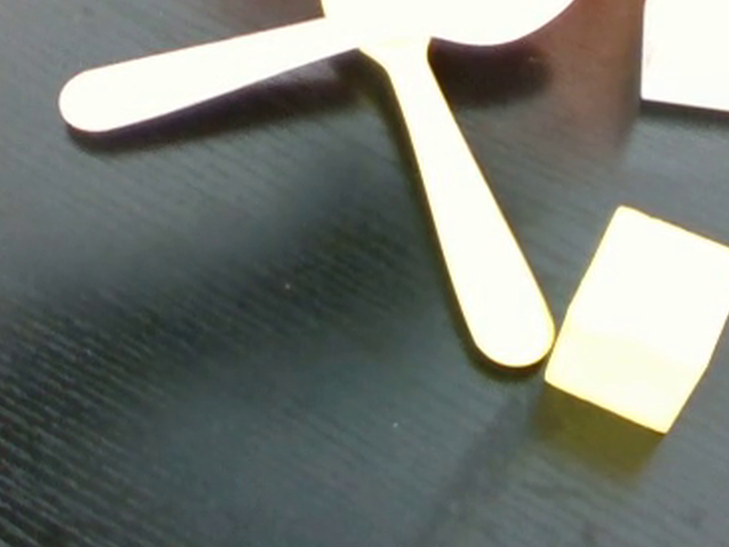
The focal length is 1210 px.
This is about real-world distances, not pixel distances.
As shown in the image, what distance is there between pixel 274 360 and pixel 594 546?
9.6 cm

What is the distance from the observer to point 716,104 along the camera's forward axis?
1.252ft

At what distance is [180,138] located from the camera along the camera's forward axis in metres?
0.364

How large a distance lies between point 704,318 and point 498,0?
14.1cm

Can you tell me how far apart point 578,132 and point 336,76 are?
76 millimetres

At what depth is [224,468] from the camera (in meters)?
0.304

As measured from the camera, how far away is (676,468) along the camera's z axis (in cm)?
31.2

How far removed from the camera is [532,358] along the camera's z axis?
0.324 meters

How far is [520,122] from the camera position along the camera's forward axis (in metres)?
0.376

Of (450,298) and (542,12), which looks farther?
(542,12)

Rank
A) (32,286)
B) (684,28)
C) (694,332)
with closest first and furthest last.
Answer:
(694,332), (32,286), (684,28)

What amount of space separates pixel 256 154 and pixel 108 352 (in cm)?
7.8

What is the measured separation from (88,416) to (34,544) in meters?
0.036

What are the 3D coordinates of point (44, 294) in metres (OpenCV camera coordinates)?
(-0.087, 0.006, 0.330)

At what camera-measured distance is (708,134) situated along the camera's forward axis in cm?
37.8

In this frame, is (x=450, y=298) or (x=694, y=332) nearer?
(x=694, y=332)

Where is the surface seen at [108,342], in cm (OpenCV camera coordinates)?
(-6.8, 1.8, 32.2)

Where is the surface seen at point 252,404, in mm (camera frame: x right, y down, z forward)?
(-29, 34, 315)

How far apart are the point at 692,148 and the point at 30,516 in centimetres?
22.1

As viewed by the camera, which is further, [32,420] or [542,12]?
[542,12]

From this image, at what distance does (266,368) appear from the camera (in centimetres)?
32.1

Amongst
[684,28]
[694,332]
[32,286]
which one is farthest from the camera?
[684,28]

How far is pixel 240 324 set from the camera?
0.328 meters
